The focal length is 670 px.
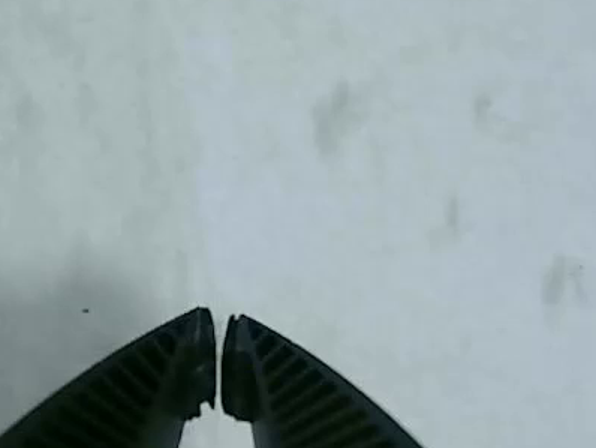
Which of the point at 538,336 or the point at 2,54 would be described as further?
the point at 538,336

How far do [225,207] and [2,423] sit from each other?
0.064 meters

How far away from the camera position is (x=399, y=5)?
0.592ft

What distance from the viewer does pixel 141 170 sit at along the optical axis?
0.147 m

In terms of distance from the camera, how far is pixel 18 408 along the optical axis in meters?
0.131

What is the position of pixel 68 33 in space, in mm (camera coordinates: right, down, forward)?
(-50, -42, 144)

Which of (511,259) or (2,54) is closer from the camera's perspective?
(2,54)

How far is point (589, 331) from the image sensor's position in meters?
0.190

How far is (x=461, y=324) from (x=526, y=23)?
8.8 centimetres

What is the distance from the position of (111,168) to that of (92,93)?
1.7 cm

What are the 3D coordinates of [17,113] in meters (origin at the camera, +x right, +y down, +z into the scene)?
(-0.059, -0.023, 0.138)

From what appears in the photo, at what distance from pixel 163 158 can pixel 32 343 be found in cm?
4.8

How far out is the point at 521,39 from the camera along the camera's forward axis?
0.642 feet

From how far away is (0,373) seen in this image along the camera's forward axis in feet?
0.427

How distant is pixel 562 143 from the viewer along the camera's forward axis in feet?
0.644

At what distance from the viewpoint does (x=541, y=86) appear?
0.644ft

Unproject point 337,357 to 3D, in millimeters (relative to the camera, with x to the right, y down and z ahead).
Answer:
(9, 31, 160)

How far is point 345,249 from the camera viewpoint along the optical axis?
16.5 centimetres

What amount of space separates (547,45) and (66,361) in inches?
6.14
